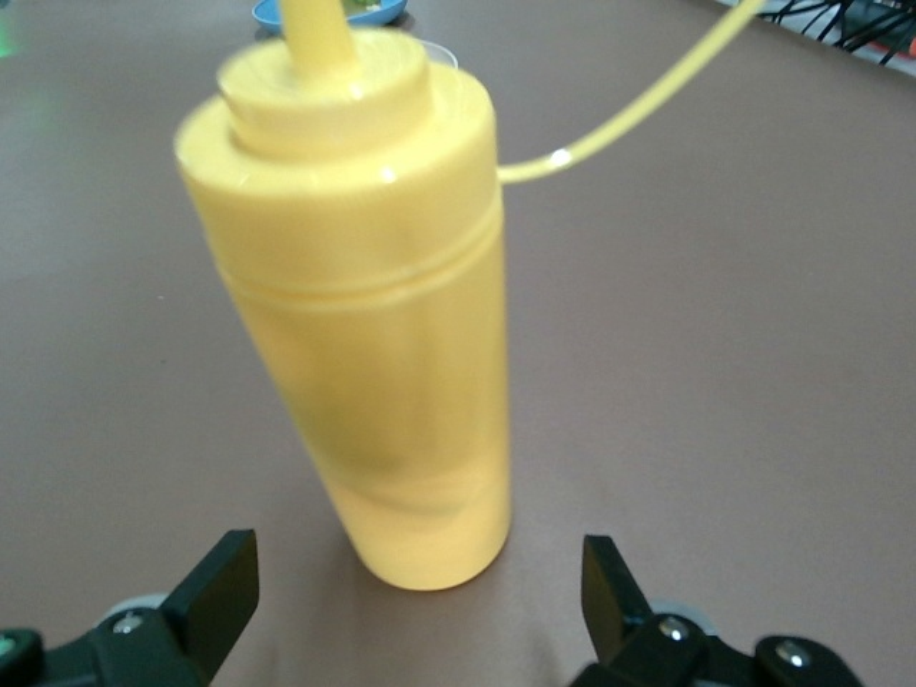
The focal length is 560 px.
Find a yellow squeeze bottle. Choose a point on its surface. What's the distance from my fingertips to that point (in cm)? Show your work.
Where the fingertips would meet: at (425, 547), depth ≈ 16.4 cm
Yellow squeeze bottle: at (338, 168), depth ≈ 8.9 cm
Forward = object depth - fingertip depth = 8.9 - 16.4 = -7.5 cm
Right of the fingertips ≈ -0.9 cm
Down from the fingertips ≈ -8.8 cm
Total distance = √(forward² + right² + down²) = √((-7.5)² + (-0.9)² + (-8.8)²) = 11.6 cm
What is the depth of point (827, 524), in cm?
20.3
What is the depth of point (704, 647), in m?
0.100
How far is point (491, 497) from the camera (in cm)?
17.2
